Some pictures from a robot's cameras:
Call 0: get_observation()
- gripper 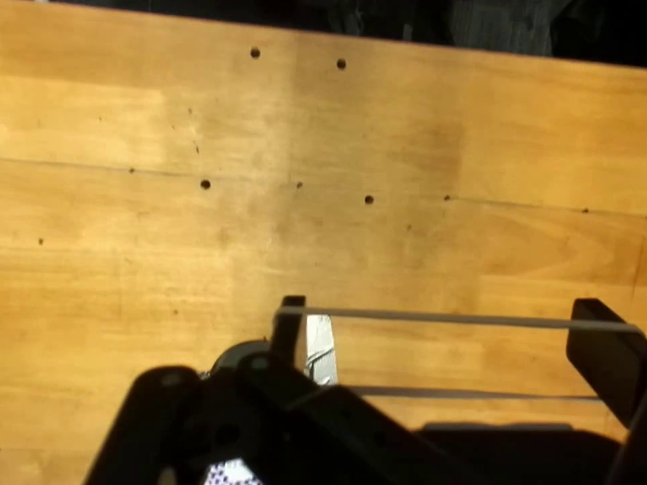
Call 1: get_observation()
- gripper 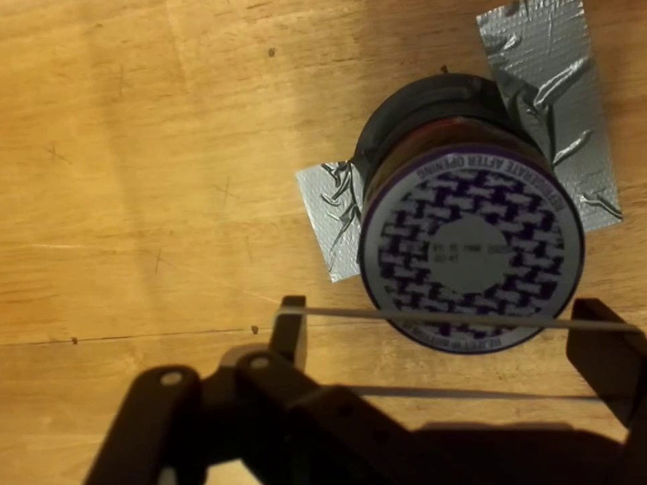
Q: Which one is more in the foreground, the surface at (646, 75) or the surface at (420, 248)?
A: It's the surface at (420, 248).
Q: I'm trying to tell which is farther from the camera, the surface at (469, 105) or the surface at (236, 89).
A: I'd go with the surface at (236, 89).
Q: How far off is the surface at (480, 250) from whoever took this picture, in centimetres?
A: Roughly 15.1 cm.
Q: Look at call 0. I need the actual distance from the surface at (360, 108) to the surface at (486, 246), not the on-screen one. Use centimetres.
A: ~19.0 cm
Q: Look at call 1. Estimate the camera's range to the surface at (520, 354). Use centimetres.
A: I'd estimate 29.7 cm.
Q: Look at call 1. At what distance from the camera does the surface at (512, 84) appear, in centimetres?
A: Close to 24.7 cm.
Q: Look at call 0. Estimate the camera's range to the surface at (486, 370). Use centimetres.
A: The depth is 52.6 cm.
